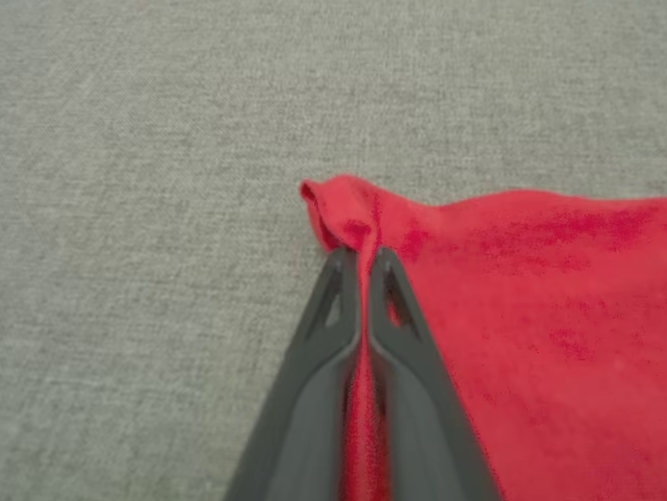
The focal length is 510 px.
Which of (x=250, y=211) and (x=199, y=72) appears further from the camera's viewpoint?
(x=199, y=72)

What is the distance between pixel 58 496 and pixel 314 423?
5.3 cm

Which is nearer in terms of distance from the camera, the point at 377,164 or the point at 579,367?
the point at 579,367

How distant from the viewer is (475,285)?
0.328 feet

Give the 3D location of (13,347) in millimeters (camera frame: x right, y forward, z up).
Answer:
(-66, 106, -20)

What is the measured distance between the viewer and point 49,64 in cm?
17.1

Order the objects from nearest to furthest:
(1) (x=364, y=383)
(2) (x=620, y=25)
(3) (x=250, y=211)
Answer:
(1) (x=364, y=383), (3) (x=250, y=211), (2) (x=620, y=25)

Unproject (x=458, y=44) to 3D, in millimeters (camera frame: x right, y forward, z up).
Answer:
(39, 154, 64)

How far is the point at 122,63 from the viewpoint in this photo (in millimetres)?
166

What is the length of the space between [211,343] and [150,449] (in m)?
0.021

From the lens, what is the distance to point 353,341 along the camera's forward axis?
0.257ft

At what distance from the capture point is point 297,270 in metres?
0.109

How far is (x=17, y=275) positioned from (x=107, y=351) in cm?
3.4

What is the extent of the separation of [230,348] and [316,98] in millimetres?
77

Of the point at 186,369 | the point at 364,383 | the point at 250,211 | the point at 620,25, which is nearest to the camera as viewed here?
the point at 364,383

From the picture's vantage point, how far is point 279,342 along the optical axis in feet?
0.328

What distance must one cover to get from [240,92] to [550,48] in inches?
3.69

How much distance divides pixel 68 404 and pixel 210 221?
0.048m

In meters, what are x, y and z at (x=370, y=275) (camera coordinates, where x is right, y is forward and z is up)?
(0.007, 0.091, -0.004)

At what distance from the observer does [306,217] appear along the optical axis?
0.118 metres

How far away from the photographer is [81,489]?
8.8 cm

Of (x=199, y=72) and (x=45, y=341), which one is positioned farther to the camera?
(x=199, y=72)

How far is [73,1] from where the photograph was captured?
20.0 cm
